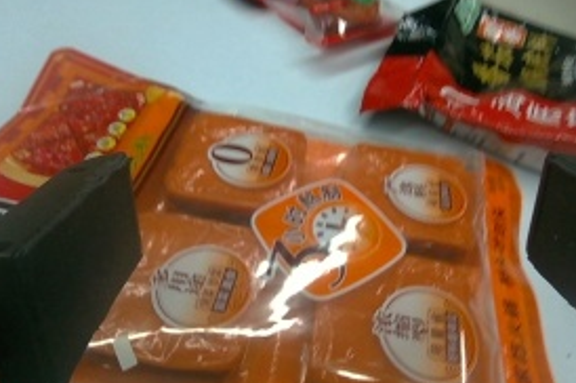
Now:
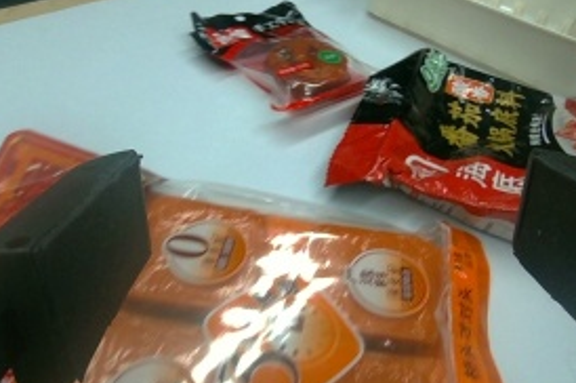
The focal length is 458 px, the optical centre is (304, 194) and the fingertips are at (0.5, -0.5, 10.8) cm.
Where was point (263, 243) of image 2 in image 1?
[305, 155]
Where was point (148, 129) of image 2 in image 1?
[184, 57]
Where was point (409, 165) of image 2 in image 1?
[443, 96]
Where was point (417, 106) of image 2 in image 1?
[451, 43]
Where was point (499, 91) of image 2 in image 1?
[532, 33]
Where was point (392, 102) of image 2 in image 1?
[425, 40]
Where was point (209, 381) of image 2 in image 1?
[260, 267]
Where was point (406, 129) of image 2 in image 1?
[441, 63]
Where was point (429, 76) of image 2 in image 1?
[463, 16]
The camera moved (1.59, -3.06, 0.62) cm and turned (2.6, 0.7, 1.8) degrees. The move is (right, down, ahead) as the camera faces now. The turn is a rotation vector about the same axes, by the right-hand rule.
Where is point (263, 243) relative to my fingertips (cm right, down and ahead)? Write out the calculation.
Same point in image 1: (305, 155)
Lens distortion: small
With the camera's turn undone = (305, 155) rotated by (-2.6, -0.7, -1.8) degrees = (299, 176)
Disparity in y = 176 − 243 = -67 px
Pixels from centre = 176 − 194 = -18 px
Depth = (focal length × move down − pixels from centre × move ahead) / disparity = (458 × (-3.06) − (-18) × 0.62) / (-67) = (-1401.48 − (-11.16)) / (-67) = -1390.32 / (-67) = 20.8 cm
Right of the camera = (x − centre x) × depth / focal length = (263 − 304) × 20.8 / 458 = -1.9 cm
Down from the camera = (y − centre y) × depth / focal length = (243 − 194) × 20.8 / 458 = 2.2 cm
From the fingertips = (right, down, depth) − fingertips = (-1.9, 2.2, 20.8) − (0.5, -0.5, 10.8) = (-2.4, 2.7, 10.0) cm
Is that point where the fingertips would close? no
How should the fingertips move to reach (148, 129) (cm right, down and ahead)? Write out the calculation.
Same point in image 1: (184, 57)
Lens distortion: small
With the camera's turn undone = (184, 57) rotated by (-2.6, -0.7, -1.8) degrees = (176, 83)
Disparity in y = 83 − 129 = -46 px
Pixels from centre = 83 − 194 = -111 px
Depth = (focal length × move down − pixels from centre × move ahead) / disparity = (458 × (-3.06) − (-111) × 0.62) / (-46) = (-1401.48 − (-68.82)) / (-46) = -1332.66 / (-46) = 29.0 cm
Right of the camera = (x − centre x) × depth / focal length = (148 − 304) × 29.0 / 458 = -9.9 cm
Down from the camera = (y − centre y) × depth / focal length = (129 − 194) × 29.0 / 458 = -4.1 cm
From the fingertips = (right, down, depth) − fingertips = (-9.9, -4.1, 29.0) − (0.5, -0.5, 10.8) = (-10.4, -3.6, 18.2) cm
Is that point where the fingertips would close? no
